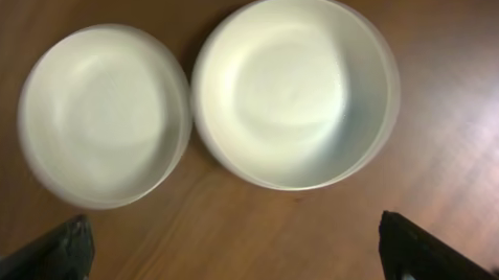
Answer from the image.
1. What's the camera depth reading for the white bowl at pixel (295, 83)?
The white bowl at pixel (295, 83) sits about 39.3 centimetres away.
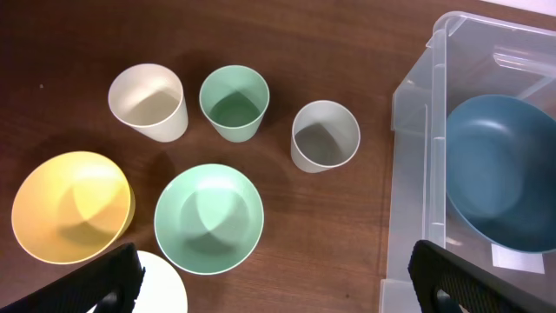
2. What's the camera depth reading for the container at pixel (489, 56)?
The container at pixel (489, 56) sits about 34.1 centimetres away.
